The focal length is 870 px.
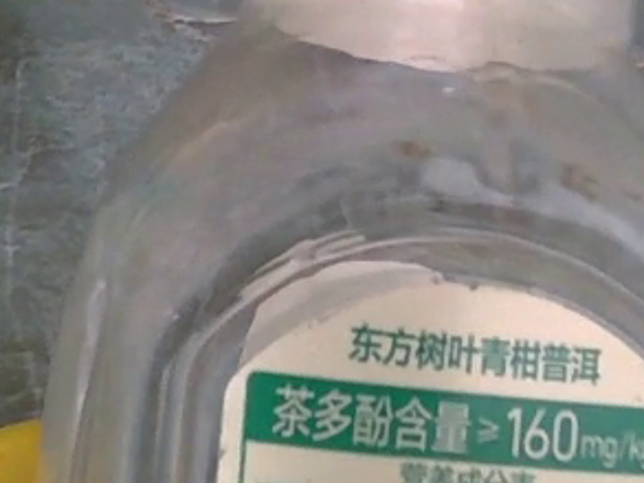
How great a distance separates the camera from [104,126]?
113 millimetres

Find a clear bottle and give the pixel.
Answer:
(442, 152)

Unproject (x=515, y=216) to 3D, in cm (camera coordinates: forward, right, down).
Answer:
(6.5, 1.5, -0.2)

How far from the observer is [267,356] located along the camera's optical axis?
63 millimetres

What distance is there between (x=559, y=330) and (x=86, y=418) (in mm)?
37

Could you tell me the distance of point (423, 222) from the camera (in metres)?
0.065

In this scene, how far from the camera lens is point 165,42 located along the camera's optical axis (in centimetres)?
11.3

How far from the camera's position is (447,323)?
63mm

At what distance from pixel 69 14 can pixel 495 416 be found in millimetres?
79

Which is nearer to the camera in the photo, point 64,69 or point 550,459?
point 550,459

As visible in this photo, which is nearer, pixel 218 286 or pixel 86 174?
pixel 218 286

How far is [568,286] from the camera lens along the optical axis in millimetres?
64

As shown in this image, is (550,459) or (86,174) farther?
(86,174)

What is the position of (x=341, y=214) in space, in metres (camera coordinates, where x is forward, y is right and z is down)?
(0.066, 0.002, -0.002)

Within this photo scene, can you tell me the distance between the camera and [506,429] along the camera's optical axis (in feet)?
0.208

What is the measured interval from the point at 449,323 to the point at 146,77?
65 mm

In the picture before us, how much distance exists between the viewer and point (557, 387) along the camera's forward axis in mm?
64
